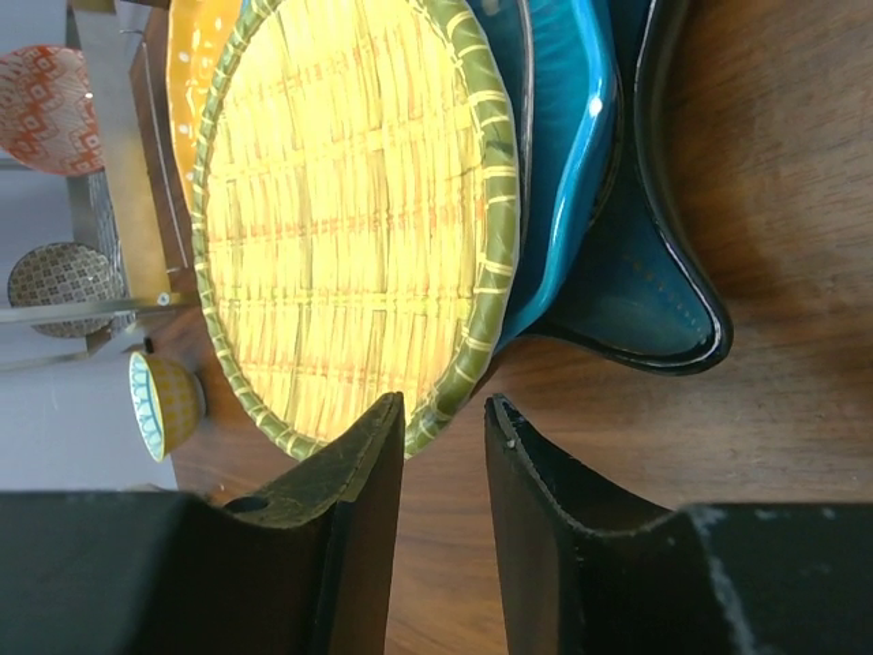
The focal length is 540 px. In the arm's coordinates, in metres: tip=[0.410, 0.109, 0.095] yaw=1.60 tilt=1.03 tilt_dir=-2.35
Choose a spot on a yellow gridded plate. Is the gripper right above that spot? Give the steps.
Yellow gridded plate: pixel (356, 184)
Going straight down, the gripper lands at: (446, 399)
Offset right in the picture ≈ -0.058 m
Offset up in the picture ≈ 0.062 m
Picture right, in the arm's axes = (cos(yaw), sin(yaw)) = (cos(1.60), sin(1.60)) = (-0.029, 1.000)
Picture up, in the arm's axes = (-sin(yaw), cos(yaw)) = (-1.000, -0.029)
Move = offset right × picture right + offset up × picture up = -0.058 × (-0.029, 1.000) + 0.062 × (-1.000, -0.029) = (-0.060, -0.060) m
Goal = tip + move = (0.410, 0.109) + (-0.060, -0.060) = (0.350, 0.049) m
Length of the move = √((-0.060)² + (-0.060)²) = 0.085 m
Lined up (within 0.02 m)? 0.085 ≥ 0.02, so no
